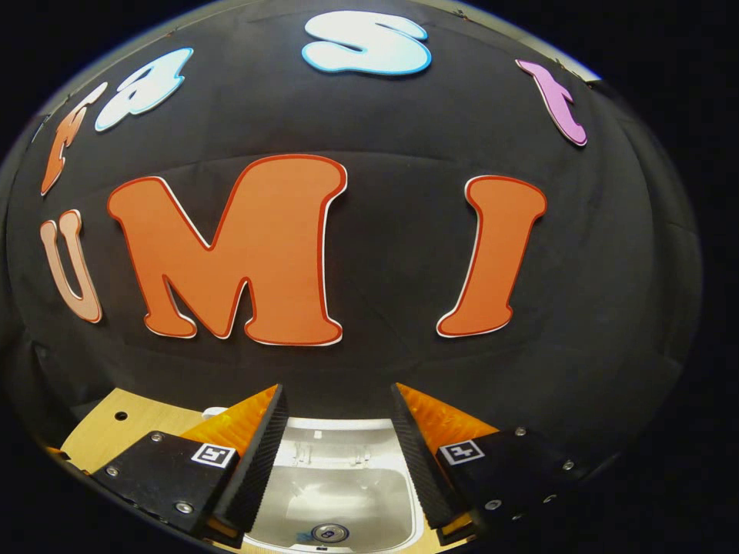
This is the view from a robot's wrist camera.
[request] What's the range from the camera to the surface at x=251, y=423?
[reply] about 87 mm
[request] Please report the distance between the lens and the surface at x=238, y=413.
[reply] about 93 mm
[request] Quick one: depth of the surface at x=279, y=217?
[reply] about 253 mm
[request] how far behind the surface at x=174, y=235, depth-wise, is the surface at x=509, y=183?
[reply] about 52 mm
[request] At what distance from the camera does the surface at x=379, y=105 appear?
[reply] about 227 mm
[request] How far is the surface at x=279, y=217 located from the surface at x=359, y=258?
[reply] about 109 mm
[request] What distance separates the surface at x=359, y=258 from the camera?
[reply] about 293 mm
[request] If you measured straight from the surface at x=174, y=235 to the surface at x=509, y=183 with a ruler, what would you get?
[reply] about 453 mm
